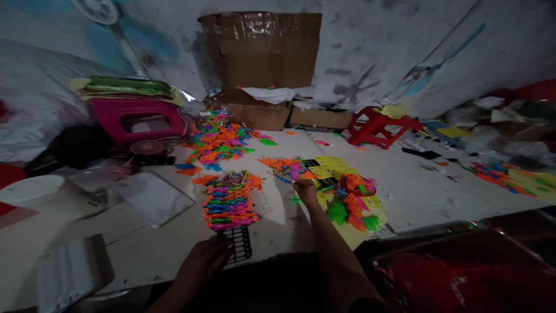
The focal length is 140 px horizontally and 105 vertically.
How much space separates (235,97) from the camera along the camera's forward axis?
697mm

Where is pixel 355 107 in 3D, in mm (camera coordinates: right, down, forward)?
(614, -476, 1004)

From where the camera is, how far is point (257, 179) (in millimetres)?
559

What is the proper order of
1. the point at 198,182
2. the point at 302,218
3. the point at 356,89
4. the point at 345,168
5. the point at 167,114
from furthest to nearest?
the point at 356,89 > the point at 345,168 > the point at 167,114 > the point at 198,182 > the point at 302,218

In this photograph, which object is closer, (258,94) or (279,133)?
(258,94)

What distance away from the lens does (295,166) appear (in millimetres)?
611

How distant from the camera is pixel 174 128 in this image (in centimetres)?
65.6

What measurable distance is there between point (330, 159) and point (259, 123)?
21.17 inches

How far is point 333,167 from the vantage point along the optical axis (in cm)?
72.5

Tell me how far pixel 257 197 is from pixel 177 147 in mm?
523

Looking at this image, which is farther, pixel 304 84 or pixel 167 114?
pixel 304 84

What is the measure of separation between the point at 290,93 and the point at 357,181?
0.657 m

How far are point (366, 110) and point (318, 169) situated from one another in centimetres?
71.4

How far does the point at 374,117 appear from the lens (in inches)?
34.90

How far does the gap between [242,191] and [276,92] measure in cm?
65.3

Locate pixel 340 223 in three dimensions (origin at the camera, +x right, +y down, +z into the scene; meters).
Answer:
(0.228, 0.294, 0.456)

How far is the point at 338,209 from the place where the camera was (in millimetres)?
492

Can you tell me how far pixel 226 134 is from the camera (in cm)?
70.3

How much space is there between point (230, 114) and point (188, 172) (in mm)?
456

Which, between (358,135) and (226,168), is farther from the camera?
(358,135)

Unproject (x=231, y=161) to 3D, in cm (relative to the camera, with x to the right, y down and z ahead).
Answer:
(-19.4, 3.2, 65.5)

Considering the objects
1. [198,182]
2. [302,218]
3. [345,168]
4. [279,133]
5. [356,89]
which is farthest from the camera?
[356,89]

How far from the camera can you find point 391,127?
1.401m
